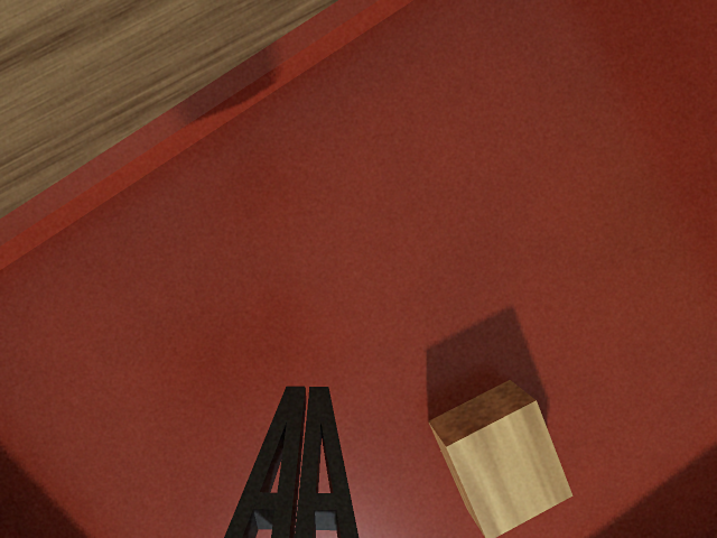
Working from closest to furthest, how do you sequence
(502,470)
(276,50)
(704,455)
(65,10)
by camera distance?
(276,50)
(65,10)
(502,470)
(704,455)

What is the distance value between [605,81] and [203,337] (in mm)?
172

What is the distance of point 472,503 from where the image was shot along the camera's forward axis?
185 mm

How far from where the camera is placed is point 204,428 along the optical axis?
0.602 feet

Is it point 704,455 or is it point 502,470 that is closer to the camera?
point 502,470

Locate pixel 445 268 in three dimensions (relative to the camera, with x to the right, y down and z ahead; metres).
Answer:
(0.032, 0.000, 0.190)

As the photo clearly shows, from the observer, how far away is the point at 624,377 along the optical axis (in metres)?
0.21

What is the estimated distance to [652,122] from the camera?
0.20m

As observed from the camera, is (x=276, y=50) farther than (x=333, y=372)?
No

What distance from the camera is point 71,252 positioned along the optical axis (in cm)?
16.7

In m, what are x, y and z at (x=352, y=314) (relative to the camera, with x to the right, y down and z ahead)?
(-0.002, 0.016, 0.187)

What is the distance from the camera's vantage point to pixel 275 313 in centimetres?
18.2

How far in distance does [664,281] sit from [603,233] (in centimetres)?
3.5

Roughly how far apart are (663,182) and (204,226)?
174mm

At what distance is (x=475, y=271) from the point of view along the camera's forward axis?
19.3cm

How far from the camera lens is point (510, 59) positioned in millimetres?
183

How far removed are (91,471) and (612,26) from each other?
0.24 meters
